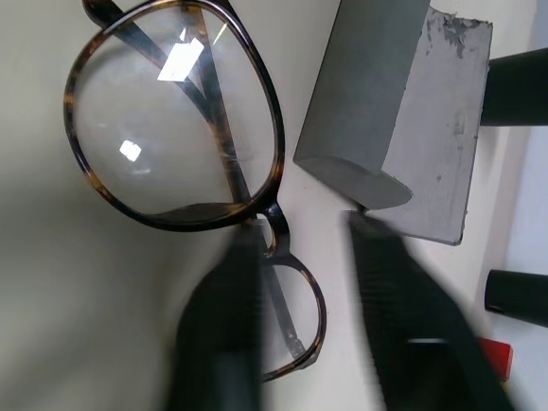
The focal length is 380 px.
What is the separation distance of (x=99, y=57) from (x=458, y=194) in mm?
182

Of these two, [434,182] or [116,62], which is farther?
[434,182]

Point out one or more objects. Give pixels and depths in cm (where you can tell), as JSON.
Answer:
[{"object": "glasses", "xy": [172, 124]}, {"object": "case", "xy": [384, 107], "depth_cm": 13.2}]

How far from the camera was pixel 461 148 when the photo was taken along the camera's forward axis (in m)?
0.204

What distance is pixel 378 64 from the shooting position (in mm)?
135

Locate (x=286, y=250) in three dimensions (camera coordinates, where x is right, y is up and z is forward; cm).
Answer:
(0.4, -1.5, 12.6)

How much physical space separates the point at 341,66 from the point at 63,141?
10.3 cm

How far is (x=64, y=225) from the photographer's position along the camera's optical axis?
3.07 inches

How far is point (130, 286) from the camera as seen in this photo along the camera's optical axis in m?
0.090

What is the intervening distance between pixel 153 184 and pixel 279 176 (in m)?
0.045

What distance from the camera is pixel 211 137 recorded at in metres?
0.102

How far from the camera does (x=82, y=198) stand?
3.16 inches

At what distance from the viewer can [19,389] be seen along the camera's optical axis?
0.074 m

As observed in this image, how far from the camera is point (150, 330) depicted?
95mm

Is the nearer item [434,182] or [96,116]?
[96,116]

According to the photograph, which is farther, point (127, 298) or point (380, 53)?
point (380, 53)

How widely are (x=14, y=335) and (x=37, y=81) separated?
51 mm

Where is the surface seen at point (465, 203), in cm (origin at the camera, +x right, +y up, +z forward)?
(10.1, 0.1, 19.9)
